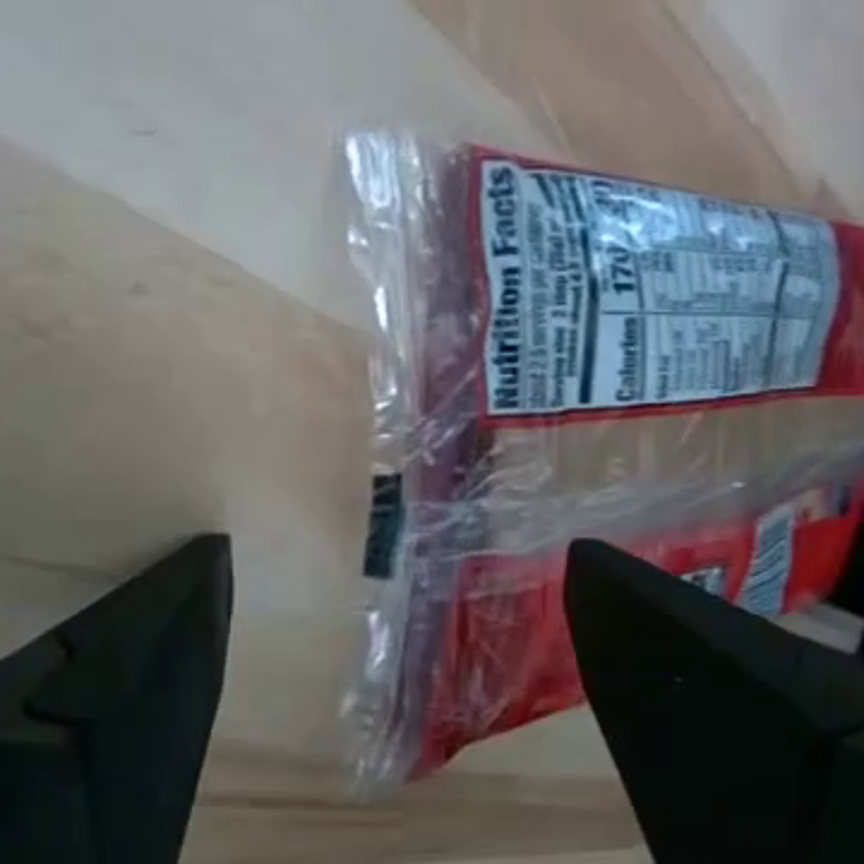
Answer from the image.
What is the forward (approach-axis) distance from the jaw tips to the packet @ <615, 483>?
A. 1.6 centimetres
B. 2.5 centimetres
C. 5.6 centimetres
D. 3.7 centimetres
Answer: D
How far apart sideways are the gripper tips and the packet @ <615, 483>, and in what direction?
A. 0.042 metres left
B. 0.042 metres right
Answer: B
